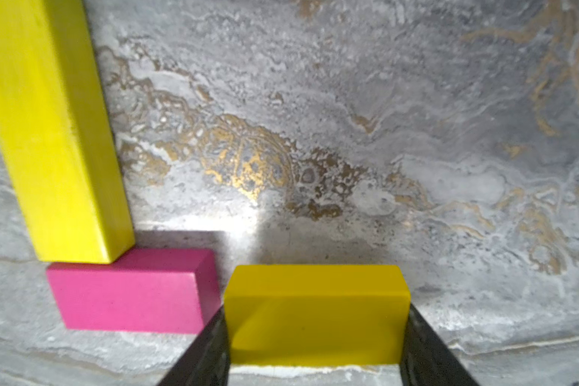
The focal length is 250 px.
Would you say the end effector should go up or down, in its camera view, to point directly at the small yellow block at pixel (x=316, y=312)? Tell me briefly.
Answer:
In the picture, up.
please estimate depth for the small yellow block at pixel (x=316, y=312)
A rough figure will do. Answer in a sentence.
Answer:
That's 0.08 metres.
